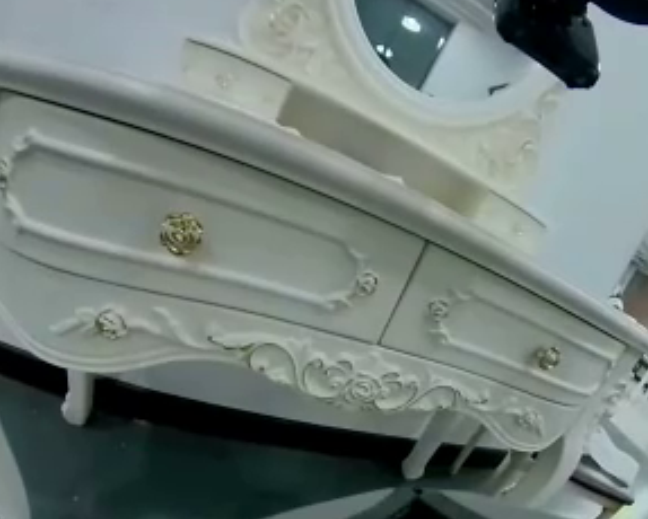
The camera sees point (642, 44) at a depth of 0.60 m.
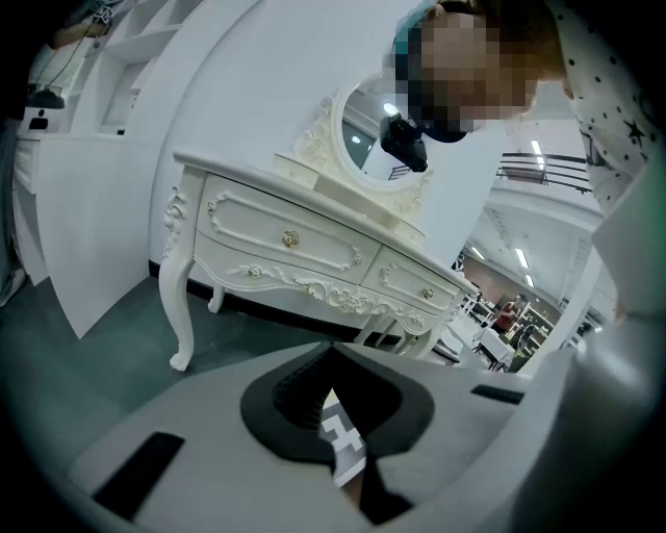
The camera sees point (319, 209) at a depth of 0.28 m.
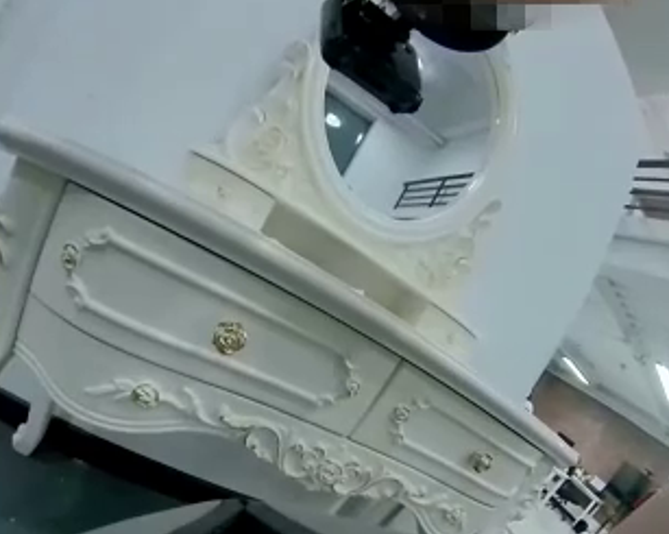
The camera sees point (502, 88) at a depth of 0.85 m.
